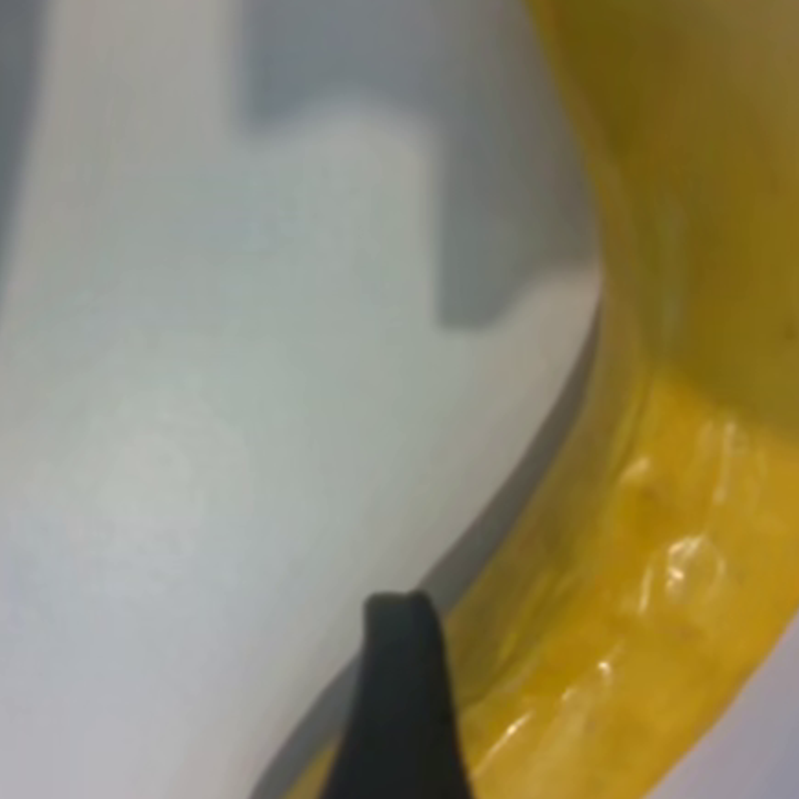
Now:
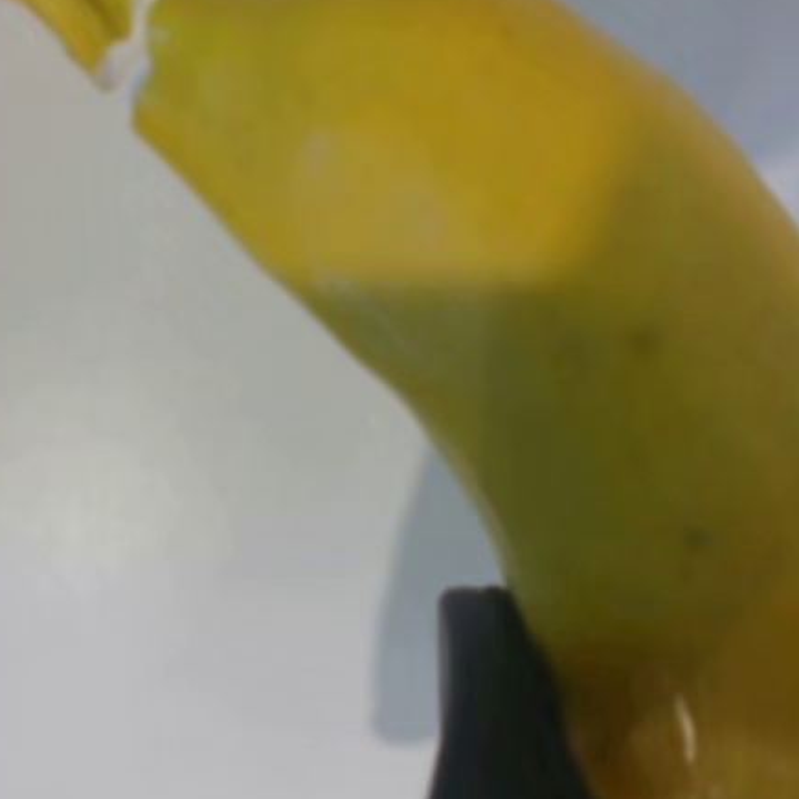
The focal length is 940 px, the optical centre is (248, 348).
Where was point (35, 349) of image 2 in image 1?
[133, 339]
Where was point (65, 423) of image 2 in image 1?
[158, 429]
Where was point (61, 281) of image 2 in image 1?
[172, 262]
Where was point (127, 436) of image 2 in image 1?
[229, 451]
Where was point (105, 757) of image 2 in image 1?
out of view
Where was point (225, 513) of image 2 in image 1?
[333, 554]
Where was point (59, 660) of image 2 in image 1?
[122, 699]
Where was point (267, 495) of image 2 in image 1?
[387, 539]
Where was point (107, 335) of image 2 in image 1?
[219, 330]
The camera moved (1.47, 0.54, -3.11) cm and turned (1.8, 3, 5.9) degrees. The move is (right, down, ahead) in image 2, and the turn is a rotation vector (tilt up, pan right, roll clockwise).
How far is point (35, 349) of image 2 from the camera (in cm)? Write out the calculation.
Match in image 1: (133, 339)
Lens distortion: small
With the camera's turn undone = (133, 339) rotated by (-1.8, -3, -5.9) degrees = (84, 383)
Shift in x = 84 - 35 = 49 px
Pixels from centre = 84 - 248 = -164 px
Depth = (focal length * move right - pixels from centre * move ahead) / shift = (940 * 1.47 - (-164) * (-3.11)) / 49 = (1381.8 - 510.04) / 49 = 871.76 / 49 = 17.8 cm
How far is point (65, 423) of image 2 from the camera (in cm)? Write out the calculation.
Match in image 1: (158, 429)
Lens distortion: small
With the camera's turn undone = (158, 429) rotated by (-1.8, -3, -5.9) degrees = (118, 471)
Shift in x = 118 - 65 = 53 px
Pixels from centre = 118 - 248 = -130 px
Depth = (focal length * move right - pixels from centre * move ahead) / shift = (940 * 1.47 - (-130) * (-3.11)) / 53 = (1381.8 - 404.3) / 53 = 977.5 / 53 = 18.4 cm
